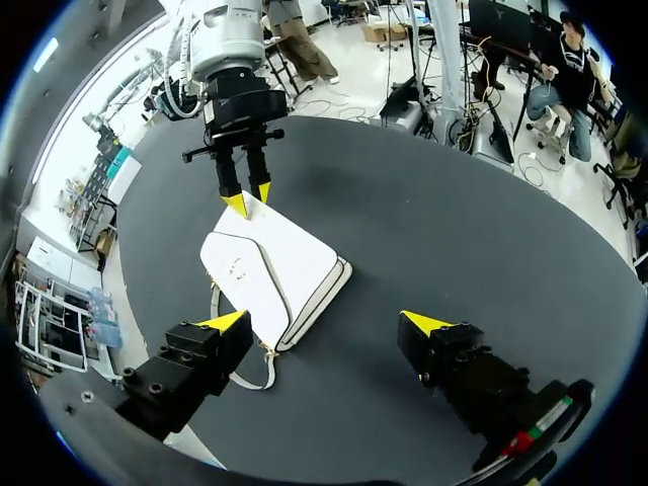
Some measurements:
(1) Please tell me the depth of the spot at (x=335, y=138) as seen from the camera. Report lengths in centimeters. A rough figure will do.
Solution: 38
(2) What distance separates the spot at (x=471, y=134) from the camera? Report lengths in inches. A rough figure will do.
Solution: 36
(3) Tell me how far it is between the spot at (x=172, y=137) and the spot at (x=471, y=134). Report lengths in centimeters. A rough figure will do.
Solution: 169
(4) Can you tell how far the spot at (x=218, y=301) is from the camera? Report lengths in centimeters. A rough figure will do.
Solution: 32
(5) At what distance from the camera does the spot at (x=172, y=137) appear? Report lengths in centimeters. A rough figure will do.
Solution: 86
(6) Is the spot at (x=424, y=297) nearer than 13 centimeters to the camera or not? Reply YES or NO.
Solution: NO
